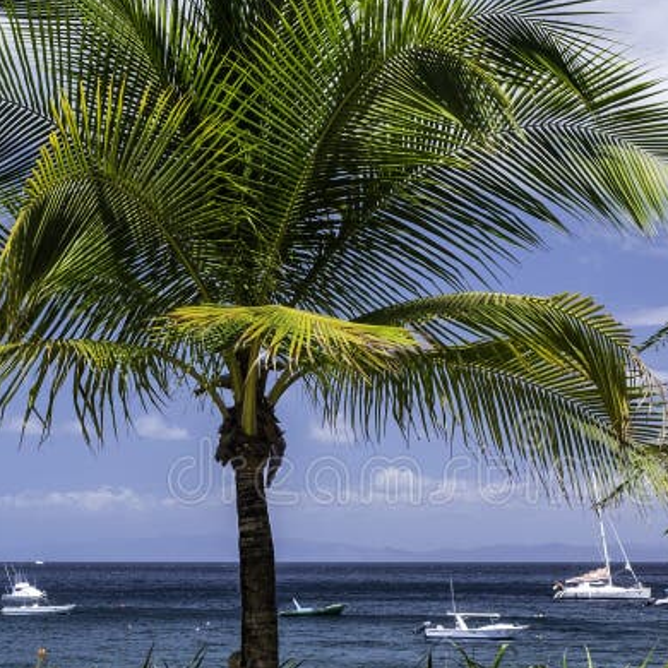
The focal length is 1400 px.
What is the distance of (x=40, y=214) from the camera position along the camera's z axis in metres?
7.07

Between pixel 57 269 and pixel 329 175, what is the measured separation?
1603 mm

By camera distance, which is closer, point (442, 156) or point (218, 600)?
point (442, 156)

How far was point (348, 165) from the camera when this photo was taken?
7.82m

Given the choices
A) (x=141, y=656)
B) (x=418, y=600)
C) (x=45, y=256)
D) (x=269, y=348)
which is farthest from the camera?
(x=418, y=600)

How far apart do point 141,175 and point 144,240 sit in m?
0.60

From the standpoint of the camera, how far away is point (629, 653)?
1581 inches

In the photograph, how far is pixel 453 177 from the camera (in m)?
7.86

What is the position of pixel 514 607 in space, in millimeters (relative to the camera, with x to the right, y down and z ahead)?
(8624, 13039, 65563)

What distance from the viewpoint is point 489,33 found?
25.6 ft

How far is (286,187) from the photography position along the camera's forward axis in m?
7.63

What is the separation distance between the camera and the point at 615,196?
790 centimetres

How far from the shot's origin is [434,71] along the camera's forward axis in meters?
7.27

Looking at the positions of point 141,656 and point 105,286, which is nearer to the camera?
point 105,286

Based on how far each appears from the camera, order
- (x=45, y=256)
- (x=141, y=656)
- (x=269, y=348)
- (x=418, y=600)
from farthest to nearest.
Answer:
(x=418, y=600) → (x=141, y=656) → (x=45, y=256) → (x=269, y=348)

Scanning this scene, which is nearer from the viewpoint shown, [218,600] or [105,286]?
[105,286]

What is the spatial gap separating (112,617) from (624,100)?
5258cm

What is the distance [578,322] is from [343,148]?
5.28ft

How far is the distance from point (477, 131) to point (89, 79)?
2.35 metres

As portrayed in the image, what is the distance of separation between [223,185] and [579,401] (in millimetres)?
2326

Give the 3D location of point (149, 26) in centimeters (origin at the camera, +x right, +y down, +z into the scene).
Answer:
(-103, -172, 812)

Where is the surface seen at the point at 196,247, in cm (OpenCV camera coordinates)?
(-74, -46, 771)

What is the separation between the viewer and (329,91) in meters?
7.34
